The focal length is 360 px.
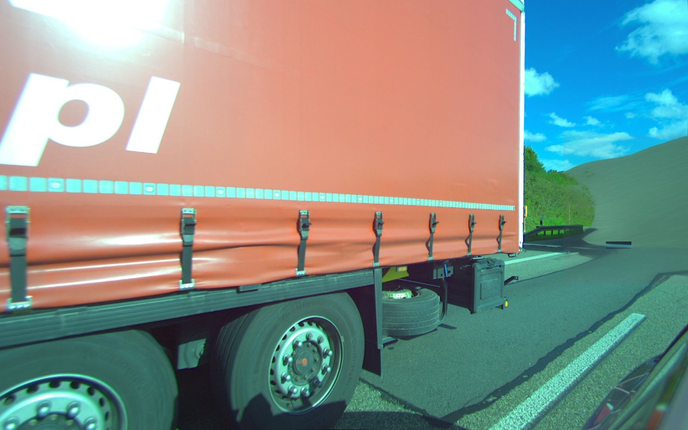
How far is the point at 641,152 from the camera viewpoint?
12686 millimetres

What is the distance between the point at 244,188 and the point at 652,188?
15.3 m

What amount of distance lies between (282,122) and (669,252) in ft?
52.7

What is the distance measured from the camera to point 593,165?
13716 millimetres

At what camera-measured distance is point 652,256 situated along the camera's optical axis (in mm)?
12485

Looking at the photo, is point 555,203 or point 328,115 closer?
point 328,115

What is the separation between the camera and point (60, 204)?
5.58 feet

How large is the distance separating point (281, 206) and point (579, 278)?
8290 mm

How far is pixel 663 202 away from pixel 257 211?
49.2ft

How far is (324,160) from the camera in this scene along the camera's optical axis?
2.23 m

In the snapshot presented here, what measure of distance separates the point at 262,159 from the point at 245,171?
147 millimetres

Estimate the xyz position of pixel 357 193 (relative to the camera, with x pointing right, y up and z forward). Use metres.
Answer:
(0.13, 0.12, 2.52)

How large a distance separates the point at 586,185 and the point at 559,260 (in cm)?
472

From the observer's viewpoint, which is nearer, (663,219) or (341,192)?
(341,192)

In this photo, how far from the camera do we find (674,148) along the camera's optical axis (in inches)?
525

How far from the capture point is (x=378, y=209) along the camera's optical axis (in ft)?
10.3

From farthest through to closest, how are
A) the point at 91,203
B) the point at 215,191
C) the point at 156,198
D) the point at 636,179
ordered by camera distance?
the point at 636,179 > the point at 215,191 > the point at 91,203 > the point at 156,198

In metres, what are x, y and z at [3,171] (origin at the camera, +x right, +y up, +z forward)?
(-1.22, 0.14, 1.29)

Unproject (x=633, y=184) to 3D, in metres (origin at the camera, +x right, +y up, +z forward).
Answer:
(11.73, 1.00, 14.19)

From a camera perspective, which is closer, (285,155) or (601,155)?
(285,155)

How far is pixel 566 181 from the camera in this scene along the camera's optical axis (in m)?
51.6

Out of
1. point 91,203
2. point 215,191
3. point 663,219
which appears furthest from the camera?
point 663,219

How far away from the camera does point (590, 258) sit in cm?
1148
